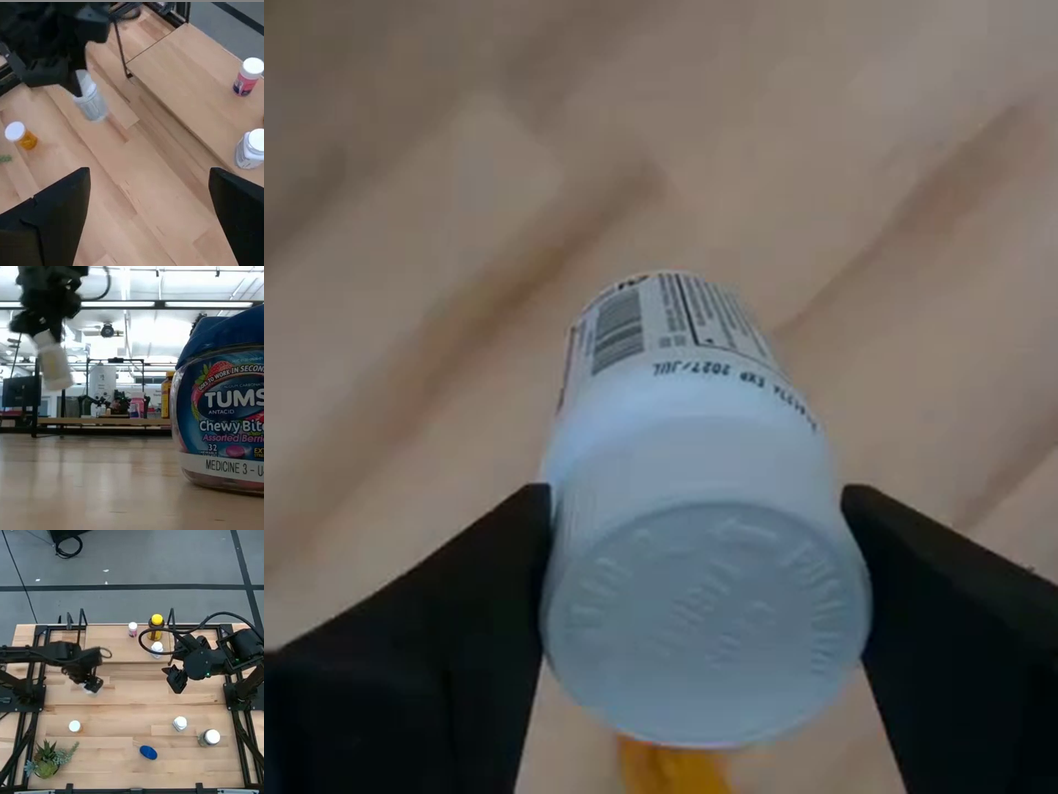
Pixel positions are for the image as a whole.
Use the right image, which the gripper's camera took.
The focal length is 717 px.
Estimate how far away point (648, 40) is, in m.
0.242
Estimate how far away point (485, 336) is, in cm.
25.1
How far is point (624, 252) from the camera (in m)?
0.257
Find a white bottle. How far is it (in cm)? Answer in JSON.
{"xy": [690, 530], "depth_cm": 8.6}
